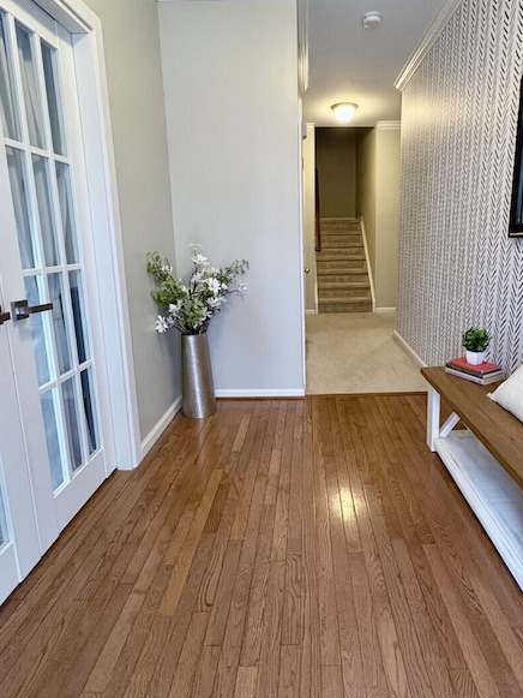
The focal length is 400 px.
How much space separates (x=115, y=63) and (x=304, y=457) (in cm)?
225

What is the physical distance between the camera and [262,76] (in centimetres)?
239

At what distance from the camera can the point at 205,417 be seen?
281cm

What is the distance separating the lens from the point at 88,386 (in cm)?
202

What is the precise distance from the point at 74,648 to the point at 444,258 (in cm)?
289

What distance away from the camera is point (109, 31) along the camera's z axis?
188 cm

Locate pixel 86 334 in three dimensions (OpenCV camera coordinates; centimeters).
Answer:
(-79, -9, 196)

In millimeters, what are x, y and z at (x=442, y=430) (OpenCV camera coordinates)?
(998, 433, 2125)

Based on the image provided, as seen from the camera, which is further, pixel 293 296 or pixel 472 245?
pixel 293 296

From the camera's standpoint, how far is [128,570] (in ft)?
5.26

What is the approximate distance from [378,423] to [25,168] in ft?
7.37

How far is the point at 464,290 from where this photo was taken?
2.47 m

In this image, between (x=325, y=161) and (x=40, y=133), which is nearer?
(x=40, y=133)

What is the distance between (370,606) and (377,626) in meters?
0.07

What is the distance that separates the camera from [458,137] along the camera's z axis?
2.39 meters

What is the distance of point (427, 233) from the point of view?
10.5ft

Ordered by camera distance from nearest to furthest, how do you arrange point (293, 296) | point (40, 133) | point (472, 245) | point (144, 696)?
point (144, 696), point (40, 133), point (472, 245), point (293, 296)

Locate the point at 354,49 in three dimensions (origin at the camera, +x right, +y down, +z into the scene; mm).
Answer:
(795, -2550, 3067)

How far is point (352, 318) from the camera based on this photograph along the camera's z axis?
226 inches

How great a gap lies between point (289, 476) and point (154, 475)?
27.4 inches

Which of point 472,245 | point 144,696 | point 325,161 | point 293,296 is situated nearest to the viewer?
point 144,696

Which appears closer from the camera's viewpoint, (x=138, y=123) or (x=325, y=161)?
(x=138, y=123)

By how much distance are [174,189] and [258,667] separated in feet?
8.22
